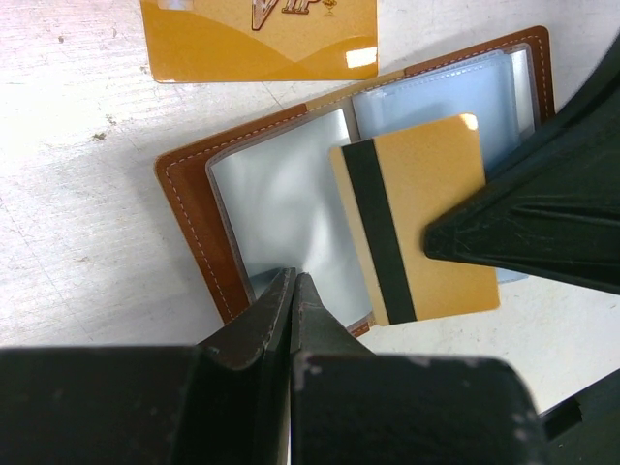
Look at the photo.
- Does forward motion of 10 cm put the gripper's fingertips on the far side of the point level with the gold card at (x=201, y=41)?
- yes
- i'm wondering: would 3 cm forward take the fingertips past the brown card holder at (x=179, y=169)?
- yes
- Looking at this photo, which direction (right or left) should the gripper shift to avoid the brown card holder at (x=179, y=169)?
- right
